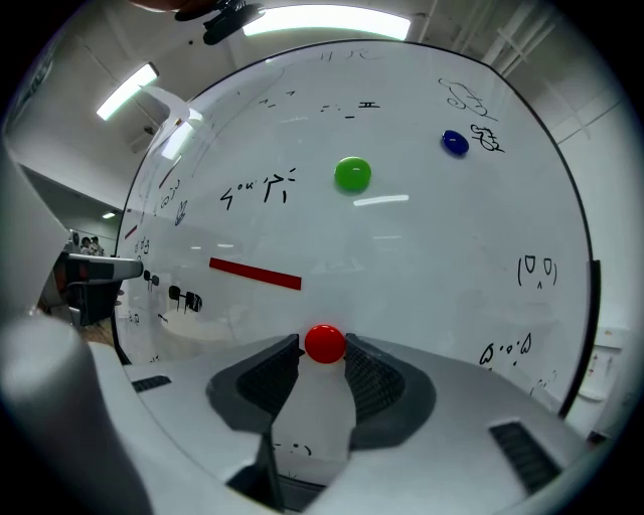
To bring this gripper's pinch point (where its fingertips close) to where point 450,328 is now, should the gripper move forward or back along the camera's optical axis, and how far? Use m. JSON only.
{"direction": "back", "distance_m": 0.018}

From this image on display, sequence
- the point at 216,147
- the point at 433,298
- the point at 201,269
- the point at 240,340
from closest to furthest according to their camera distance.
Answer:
the point at 433,298
the point at 240,340
the point at 201,269
the point at 216,147

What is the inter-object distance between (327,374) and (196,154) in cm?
35.0

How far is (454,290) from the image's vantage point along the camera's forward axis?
0.300 feet

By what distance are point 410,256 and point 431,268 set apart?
0.018 metres

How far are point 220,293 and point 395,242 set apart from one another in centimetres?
16.3

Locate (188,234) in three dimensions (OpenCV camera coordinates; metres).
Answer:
(-0.168, -0.030, 0.154)

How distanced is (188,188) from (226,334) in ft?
0.688

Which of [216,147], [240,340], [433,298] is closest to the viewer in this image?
[433,298]

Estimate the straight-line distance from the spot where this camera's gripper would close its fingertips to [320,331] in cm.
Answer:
0.6

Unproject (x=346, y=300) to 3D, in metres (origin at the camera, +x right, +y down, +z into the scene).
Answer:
(0.018, 0.030, 0.108)

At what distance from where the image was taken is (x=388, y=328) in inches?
3.89

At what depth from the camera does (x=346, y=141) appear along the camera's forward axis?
124mm

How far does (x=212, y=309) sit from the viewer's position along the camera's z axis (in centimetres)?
13.2

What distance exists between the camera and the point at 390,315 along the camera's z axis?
0.100m

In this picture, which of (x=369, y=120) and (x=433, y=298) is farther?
(x=369, y=120)

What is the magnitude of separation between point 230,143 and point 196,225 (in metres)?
0.123

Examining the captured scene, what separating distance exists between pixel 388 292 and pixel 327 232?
0.064 metres

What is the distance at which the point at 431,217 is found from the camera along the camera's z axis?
0.332 ft

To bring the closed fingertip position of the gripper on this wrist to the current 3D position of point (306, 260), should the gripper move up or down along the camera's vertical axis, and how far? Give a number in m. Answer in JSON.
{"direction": "up", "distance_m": 0.052}

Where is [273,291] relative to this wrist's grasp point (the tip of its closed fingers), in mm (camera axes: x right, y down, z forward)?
(-33, -26, 14)

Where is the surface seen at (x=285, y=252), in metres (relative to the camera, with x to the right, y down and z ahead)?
(-0.030, -0.005, 0.122)

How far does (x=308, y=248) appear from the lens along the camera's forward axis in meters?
0.118

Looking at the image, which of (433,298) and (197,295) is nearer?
(433,298)

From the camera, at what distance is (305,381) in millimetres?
106

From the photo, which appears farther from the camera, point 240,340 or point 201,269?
point 201,269

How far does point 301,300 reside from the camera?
0.376 feet
